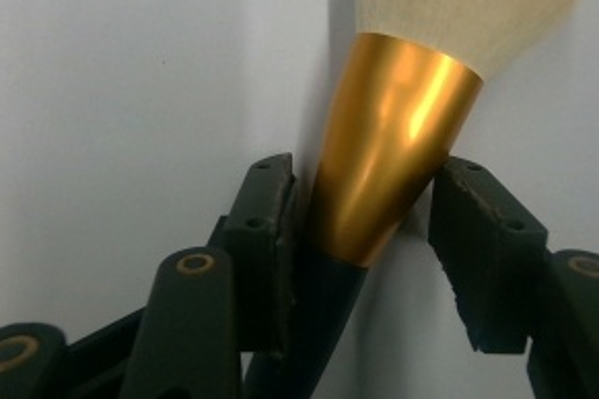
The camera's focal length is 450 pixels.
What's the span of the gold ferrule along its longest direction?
44 millimeters
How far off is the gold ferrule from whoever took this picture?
85 millimeters
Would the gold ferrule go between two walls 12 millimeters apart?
no
